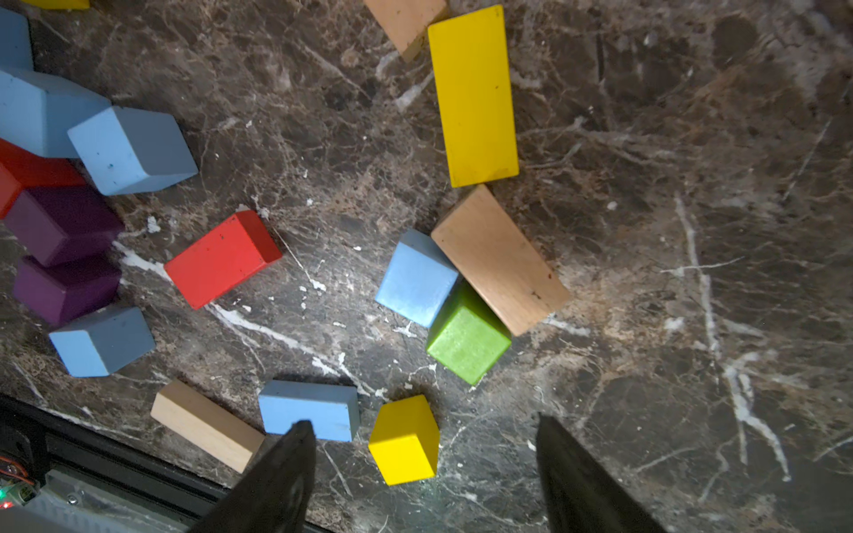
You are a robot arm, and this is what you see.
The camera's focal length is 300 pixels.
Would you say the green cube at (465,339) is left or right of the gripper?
right
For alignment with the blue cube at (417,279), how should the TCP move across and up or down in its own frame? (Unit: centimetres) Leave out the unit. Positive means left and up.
(+0.4, +2.2)
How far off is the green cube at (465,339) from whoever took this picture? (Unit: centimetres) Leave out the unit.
13.9
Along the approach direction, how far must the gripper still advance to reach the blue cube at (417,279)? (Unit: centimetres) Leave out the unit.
5.4
